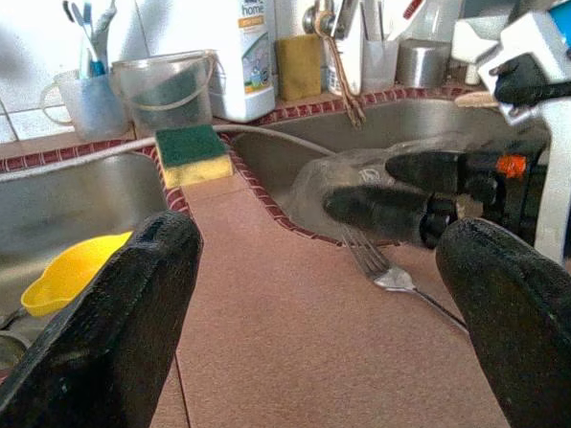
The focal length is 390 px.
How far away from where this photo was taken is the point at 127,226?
1.739 feet

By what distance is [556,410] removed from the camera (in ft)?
0.206

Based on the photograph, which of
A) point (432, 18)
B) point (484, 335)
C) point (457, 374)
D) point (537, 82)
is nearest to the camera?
point (484, 335)

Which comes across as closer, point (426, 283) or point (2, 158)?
point (426, 283)

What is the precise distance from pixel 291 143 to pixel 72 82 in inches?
11.26

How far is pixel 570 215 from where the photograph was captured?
0.502ft

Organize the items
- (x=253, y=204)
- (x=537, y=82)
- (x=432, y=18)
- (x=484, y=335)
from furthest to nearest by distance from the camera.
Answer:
(x=432, y=18), (x=253, y=204), (x=537, y=82), (x=484, y=335)

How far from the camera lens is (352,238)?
0.290m

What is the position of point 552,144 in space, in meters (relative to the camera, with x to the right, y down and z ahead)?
(0.107, -0.028, 0.151)

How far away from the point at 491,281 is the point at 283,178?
0.500 m

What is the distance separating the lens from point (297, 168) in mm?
578

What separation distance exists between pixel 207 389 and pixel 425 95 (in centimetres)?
58.8

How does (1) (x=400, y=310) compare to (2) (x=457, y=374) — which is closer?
(2) (x=457, y=374)

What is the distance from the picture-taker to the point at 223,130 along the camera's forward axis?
497mm

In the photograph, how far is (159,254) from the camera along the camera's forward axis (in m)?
0.077

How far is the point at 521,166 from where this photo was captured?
17.0 cm

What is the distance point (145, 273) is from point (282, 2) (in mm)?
589

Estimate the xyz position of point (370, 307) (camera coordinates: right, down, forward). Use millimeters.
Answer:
(52, 57, 235)

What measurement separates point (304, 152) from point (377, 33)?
0.262 m

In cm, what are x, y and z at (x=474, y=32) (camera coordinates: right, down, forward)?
(29.2, -28.2, 58.2)

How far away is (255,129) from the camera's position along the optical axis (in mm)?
516

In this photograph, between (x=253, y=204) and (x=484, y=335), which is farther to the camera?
(x=253, y=204)

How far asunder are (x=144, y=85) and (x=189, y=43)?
138mm
